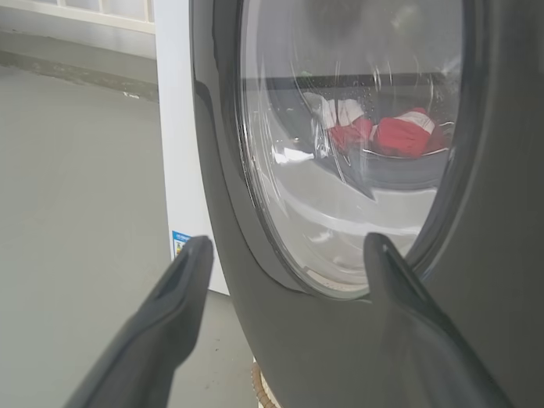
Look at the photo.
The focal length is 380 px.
1. How far are the surface at (111,240) and the surface at (195,403) from each other (mm)?
416 mm
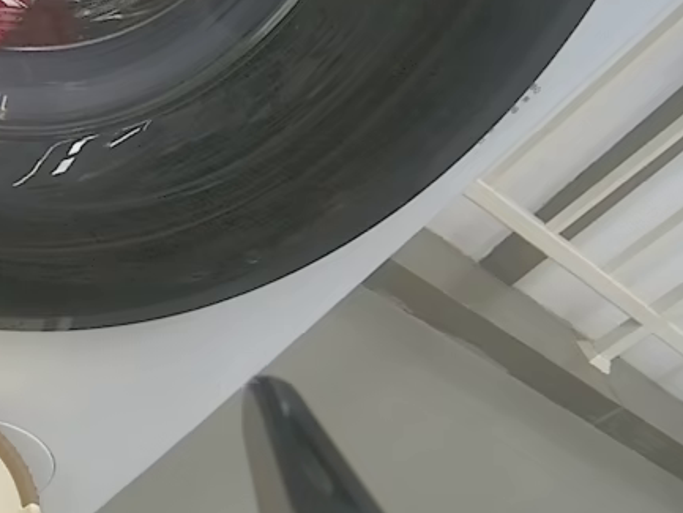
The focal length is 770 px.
2. How far are the surface at (503,35) and the surface at (229,168) from each other (mm)?
124 mm
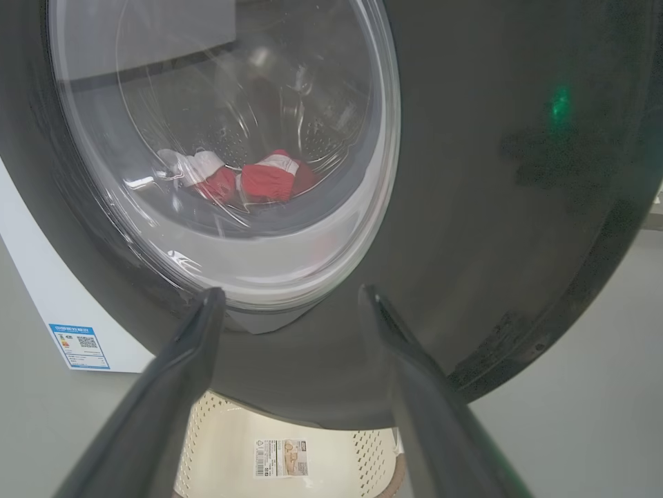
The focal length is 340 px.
3. How far are the surface at (27,187) and the surface at (639,260) from each other (mm)?
1670 mm
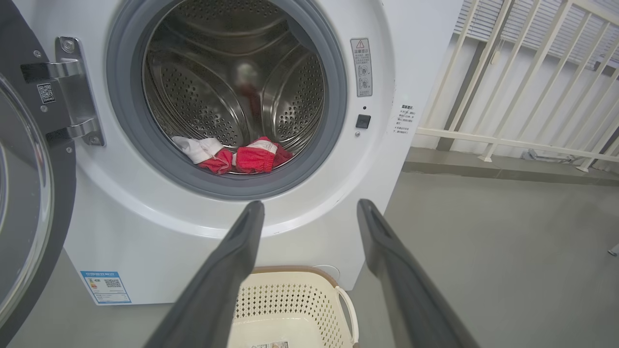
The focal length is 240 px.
4. How far are the surface at (77,269) and the surface at (465,169) from each other (mm)?
1890 mm
